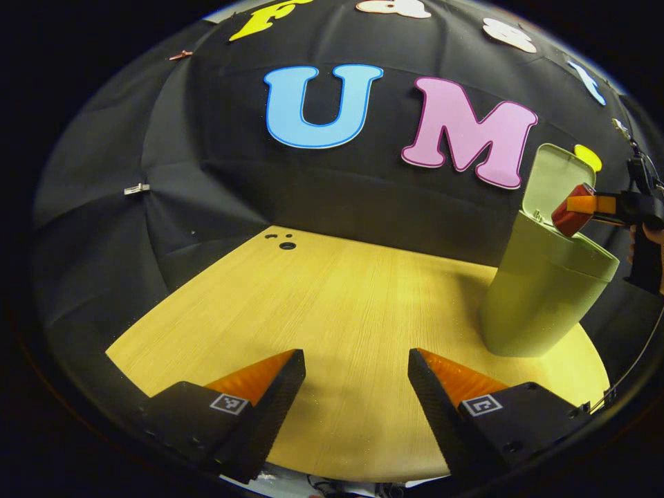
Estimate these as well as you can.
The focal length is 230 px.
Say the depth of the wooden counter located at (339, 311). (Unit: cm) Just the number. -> 44.6
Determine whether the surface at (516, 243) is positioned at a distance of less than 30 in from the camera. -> yep
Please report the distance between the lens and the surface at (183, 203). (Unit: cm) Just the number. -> 65.1
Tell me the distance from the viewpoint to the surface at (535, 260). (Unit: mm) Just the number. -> 236
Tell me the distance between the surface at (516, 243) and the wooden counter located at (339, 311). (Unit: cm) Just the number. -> 39.6
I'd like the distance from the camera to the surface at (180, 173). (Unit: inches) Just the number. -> 24.0
